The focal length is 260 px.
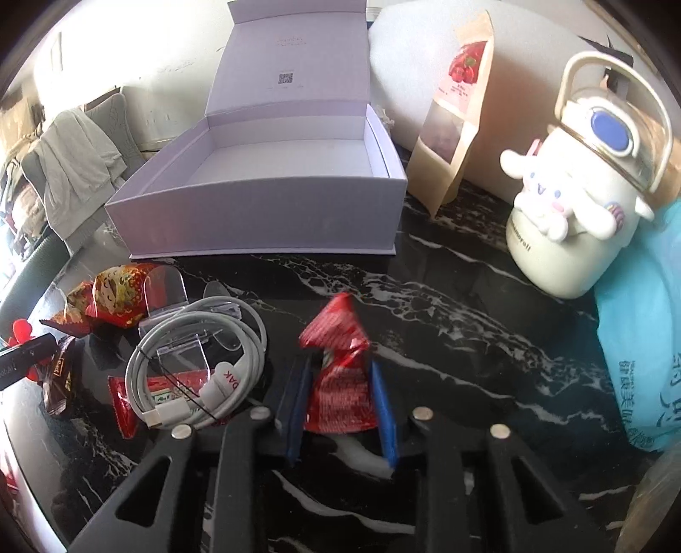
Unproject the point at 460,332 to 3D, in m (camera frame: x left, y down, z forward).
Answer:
(-0.073, 0.023, 0.145)

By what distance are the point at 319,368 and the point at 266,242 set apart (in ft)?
0.326

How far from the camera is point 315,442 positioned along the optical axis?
0.353 feet

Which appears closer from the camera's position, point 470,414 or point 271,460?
point 271,460

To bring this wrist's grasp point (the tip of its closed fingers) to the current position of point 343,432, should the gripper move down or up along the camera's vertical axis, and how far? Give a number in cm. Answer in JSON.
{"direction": "down", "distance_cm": 2.5}

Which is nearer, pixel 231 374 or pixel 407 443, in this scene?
pixel 407 443

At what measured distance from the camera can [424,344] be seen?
140 millimetres

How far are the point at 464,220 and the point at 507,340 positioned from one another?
0.399 ft

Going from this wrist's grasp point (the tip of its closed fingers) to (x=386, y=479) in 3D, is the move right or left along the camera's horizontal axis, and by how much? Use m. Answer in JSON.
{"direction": "right", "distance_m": 0.020}

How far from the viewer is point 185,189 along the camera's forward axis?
13.2 cm

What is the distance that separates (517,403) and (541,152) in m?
0.165

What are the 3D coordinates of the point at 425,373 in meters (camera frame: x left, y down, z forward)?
(-0.046, 0.042, 0.130)

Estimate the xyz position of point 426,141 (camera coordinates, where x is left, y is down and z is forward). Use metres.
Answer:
(-0.075, -0.131, 0.188)

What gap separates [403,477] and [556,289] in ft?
0.553

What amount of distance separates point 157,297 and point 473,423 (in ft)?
0.600

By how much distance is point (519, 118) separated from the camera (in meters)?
0.173

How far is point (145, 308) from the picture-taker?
0.426ft

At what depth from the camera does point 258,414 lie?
7.5cm

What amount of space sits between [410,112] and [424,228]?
0.181 metres

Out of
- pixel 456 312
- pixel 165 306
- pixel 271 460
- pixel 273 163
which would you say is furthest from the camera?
pixel 273 163

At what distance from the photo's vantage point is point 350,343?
0.385 ft

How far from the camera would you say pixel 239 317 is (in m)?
0.138

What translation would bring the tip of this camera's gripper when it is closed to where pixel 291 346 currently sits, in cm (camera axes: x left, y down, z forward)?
(2.7, -0.8, 0.9)

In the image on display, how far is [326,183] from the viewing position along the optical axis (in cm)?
13.7

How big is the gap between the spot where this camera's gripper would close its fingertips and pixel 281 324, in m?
0.042

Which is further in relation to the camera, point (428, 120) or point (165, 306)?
point (428, 120)

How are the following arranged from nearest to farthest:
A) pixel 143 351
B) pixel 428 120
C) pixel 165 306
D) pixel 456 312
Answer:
pixel 143 351 → pixel 165 306 → pixel 456 312 → pixel 428 120
